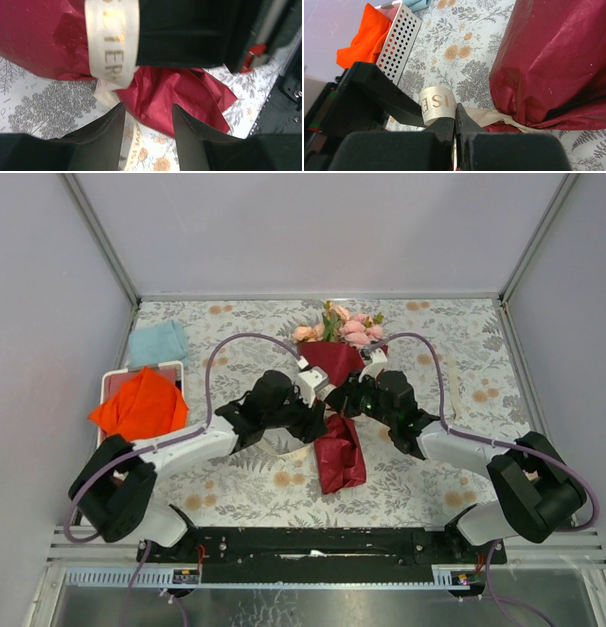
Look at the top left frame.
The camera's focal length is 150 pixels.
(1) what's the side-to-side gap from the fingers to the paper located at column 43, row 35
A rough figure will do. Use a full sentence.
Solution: The left/right gap between the gripper fingers and the paper located at column 43, row 35 measures 11 cm left.
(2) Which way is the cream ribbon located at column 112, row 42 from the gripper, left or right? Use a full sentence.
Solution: In the photo, the cream ribbon located at column 112, row 42 is found to the left of the gripper.
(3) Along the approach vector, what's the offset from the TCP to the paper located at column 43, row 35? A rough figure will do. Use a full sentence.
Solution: Along the gripper's pointing direction, the paper located at column 43, row 35 lies ahead of the fingertips by 5 cm.
